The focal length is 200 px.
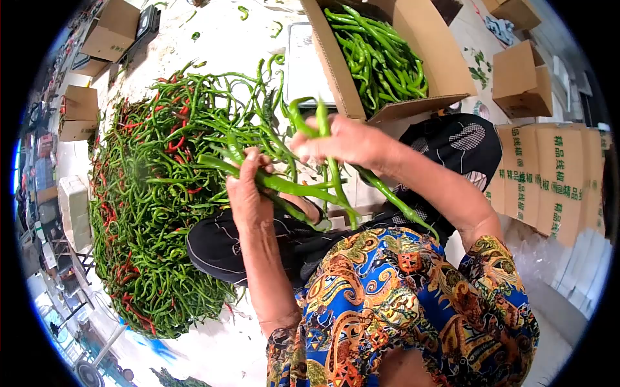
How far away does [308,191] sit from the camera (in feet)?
1.04

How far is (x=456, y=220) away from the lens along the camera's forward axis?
25.1 centimetres

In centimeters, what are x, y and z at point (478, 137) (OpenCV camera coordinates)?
(27.8, -9.9, 24.4)

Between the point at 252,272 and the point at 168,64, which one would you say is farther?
the point at 168,64

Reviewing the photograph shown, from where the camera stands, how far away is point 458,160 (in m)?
0.29

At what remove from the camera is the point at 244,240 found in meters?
0.28

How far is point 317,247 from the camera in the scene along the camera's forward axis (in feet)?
1.26

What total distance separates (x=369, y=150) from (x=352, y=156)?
0.02 meters

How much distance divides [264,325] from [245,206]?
0.755 feet

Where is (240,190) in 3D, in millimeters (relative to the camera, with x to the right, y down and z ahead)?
(-106, -7, 265)

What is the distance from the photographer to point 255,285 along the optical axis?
301 millimetres

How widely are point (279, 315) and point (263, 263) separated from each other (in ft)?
0.37

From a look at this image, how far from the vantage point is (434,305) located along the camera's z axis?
0.604ft

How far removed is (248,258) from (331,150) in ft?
0.67

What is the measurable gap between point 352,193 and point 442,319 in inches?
21.66

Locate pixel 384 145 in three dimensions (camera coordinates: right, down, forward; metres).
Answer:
(0.083, -0.061, 0.227)

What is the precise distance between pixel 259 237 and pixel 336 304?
0.15m

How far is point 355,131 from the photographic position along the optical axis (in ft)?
0.76

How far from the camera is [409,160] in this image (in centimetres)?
22.5
